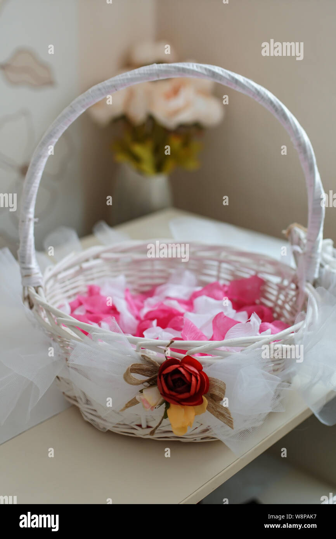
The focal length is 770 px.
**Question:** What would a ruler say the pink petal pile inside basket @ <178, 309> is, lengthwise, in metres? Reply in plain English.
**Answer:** Maybe 0.248 m.

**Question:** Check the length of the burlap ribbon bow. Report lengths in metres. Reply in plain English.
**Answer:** Somewhere around 0.098 m.

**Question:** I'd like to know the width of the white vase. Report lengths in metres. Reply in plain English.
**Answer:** About 0.096 m, judging by the image.

